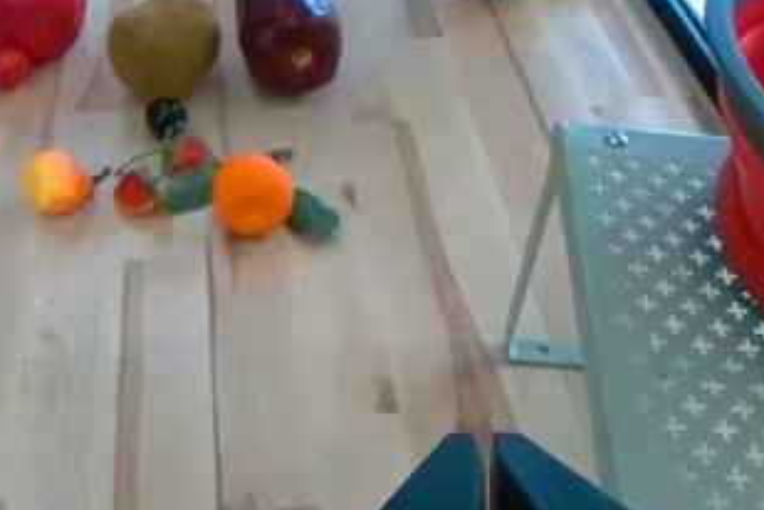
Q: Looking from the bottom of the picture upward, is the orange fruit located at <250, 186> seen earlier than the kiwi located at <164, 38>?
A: yes
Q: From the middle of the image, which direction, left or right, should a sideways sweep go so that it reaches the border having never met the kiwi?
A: right
